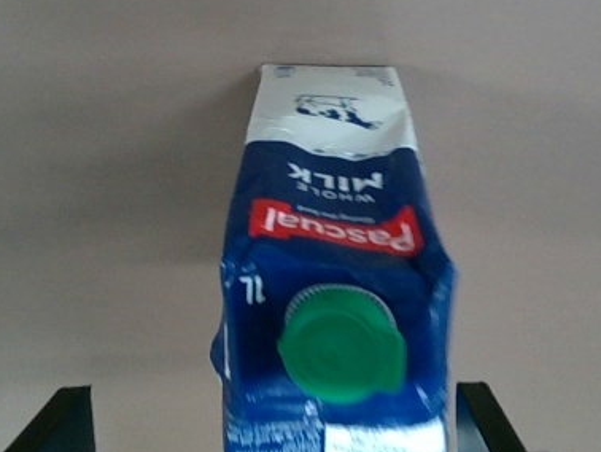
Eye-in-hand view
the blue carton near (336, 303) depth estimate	6.9 inches
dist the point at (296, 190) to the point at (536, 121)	8.1 inches
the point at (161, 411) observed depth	18.3 inches
